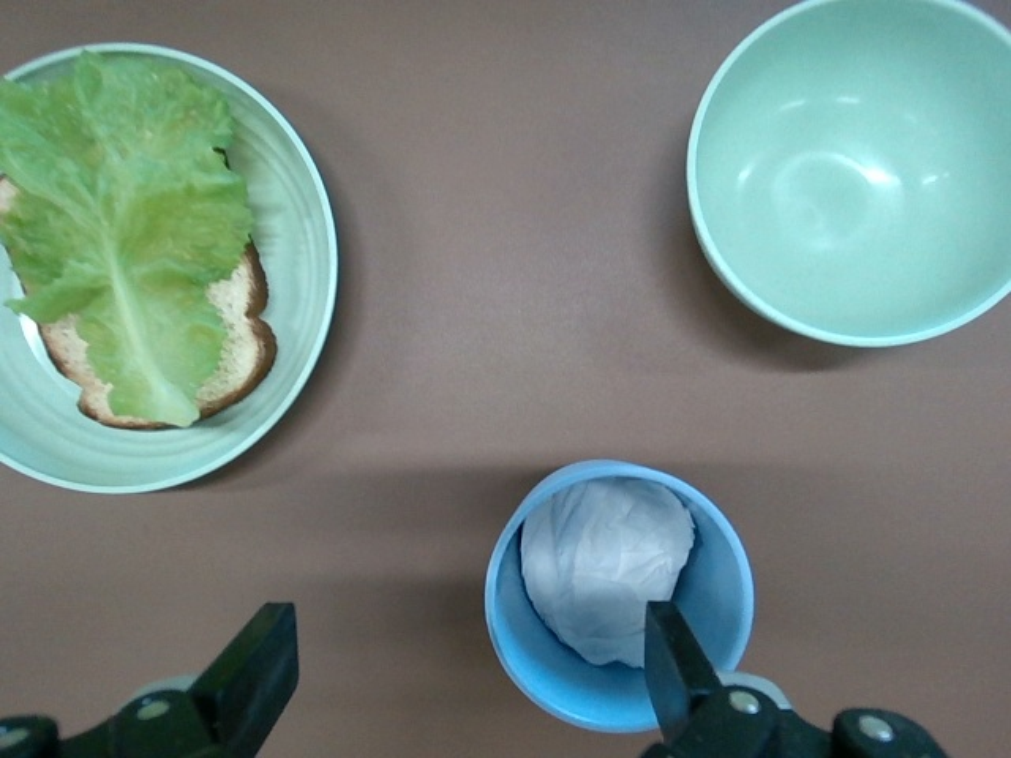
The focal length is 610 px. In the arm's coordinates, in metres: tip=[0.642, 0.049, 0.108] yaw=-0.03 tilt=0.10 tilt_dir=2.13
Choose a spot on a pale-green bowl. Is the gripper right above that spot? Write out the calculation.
Pale-green bowl: at (850, 138)
Going straight down, the gripper lands at: (481, 587)
Error right in the image: about 0.154 m
Error up in the image: about 0.166 m
Image right, in the arm's axes = (cos(yaw), sin(yaw)) = (cos(-0.03), sin(-0.03)) = (1.000, -0.030)
Image up, in the arm's axes = (-sin(yaw), cos(yaw)) = (0.030, 1.000)
Move = error right * image right + error up * image up = 0.154 * (1.000, -0.030) + 0.166 * (0.030, 1.000) = (0.159, 0.161) m
Goal = tip + move = (0.642, 0.049) + (0.159, 0.161) = (0.801, 0.210) m
Distance to move = sqrt(0.159^2 + 0.161^2) = 0.226 m
Lined up (within 0.02 m)? 0.226 >= 0.02, so no
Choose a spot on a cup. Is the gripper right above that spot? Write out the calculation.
Cup: at (602, 698)
Going straight down, the gripper lands at: (481, 587)
Error right in the image: about 0.037 m
Error up in the image: about -0.039 m
Image right, in the arm's axes = (cos(yaw), sin(yaw)) = (cos(-0.03), sin(-0.03)) = (1.000, -0.030)
Image up, in the arm's axes = (-sin(yaw), cos(yaw)) = (0.030, 1.000)
Move = error right * image right + error up * image up = 0.037 * (1.000, -0.030) + (-0.039) * (0.030, 1.000) = (0.036, -0.040) m
Goal = tip + move = (0.642, 0.049) + (0.036, -0.040) = (0.678, 0.009) m
Distance to move = sqrt(0.036^2 + (-0.040)^2) = 0.054 m
Lined up (within 0.02 m)? 0.054 >= 0.02, so no
